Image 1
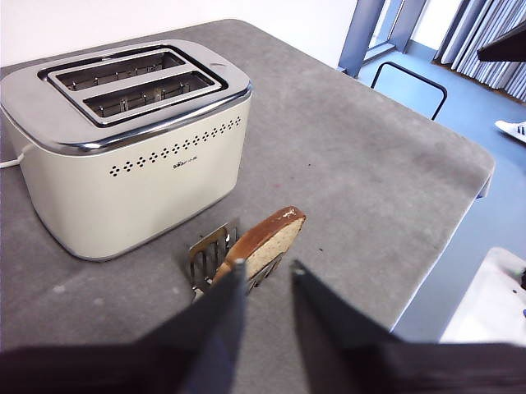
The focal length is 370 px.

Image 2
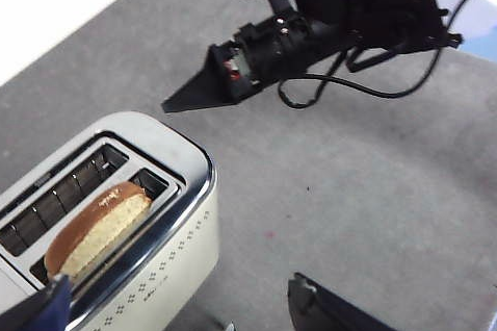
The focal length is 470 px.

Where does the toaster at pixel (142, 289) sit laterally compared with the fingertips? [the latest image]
0.033 m left
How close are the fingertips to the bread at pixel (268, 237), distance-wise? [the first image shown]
0.204 m
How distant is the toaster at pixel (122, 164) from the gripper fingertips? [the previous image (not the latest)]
0.262 m
